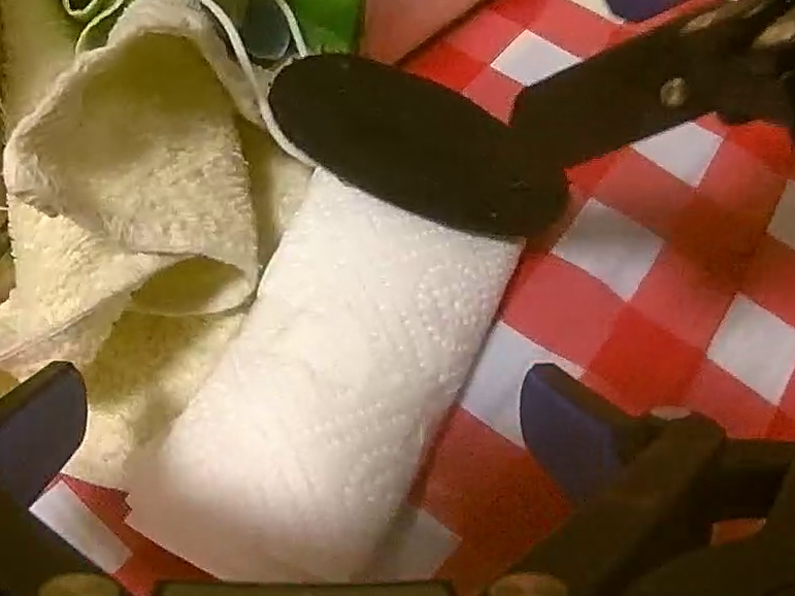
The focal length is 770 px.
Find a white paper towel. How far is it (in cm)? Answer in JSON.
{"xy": [293, 458], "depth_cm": 15.1}
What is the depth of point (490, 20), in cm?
27.3
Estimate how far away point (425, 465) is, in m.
0.174
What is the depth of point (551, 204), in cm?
20.1
